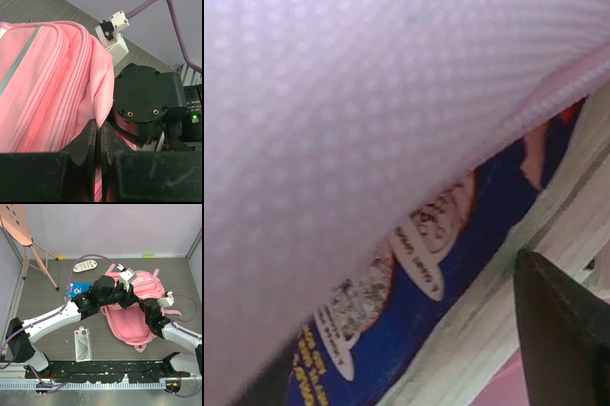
Query: What distance is the blue-covered book at (x=435, y=278) from the camera at?
Result: 13 cm
Query: How far apart are the blue-covered book at (x=435, y=278) and the surface at (x=434, y=317) in real space, point to point?
Result: 1 cm
Query: What is the distance between the camera and the surface at (x=230, y=128)?
Result: 7 cm
Query: How far off is the surface at (x=265, y=38) from whoever took this picture?
Result: 7 cm
